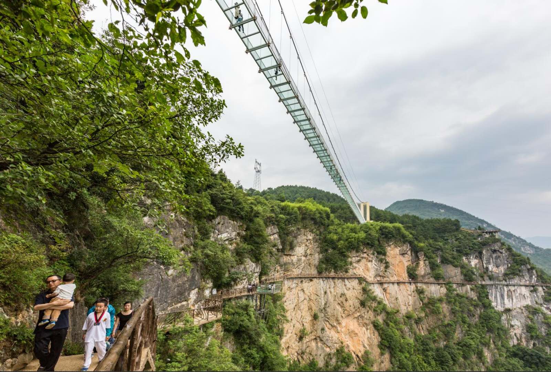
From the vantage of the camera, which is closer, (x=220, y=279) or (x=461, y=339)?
(x=220, y=279)

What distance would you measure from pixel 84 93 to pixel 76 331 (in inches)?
223

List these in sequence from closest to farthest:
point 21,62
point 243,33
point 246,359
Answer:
point 21,62 → point 243,33 → point 246,359

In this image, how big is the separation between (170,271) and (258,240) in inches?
320

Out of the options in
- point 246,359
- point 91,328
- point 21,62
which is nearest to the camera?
point 21,62

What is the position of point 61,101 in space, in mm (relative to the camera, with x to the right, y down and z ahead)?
(-2148, -843, 2328)

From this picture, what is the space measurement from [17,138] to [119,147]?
2.86 ft

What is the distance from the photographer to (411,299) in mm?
28656

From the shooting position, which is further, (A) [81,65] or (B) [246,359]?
(B) [246,359]

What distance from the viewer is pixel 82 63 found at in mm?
2568

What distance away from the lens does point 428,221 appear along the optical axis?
4356 cm

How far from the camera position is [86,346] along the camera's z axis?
331 centimetres

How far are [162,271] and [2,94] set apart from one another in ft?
29.8

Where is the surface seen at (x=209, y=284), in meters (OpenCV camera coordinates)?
(-3.76, 5.59, 13.22)

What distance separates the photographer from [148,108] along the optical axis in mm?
3121

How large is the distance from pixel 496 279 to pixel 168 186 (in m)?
53.0

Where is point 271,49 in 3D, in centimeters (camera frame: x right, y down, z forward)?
(-15, -490, 832)

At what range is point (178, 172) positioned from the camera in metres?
4.14

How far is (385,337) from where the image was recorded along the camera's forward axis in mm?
23328

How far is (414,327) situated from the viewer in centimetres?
2703

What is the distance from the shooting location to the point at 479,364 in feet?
94.3

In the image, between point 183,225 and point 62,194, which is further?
point 183,225

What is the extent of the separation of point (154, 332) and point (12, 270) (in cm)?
252
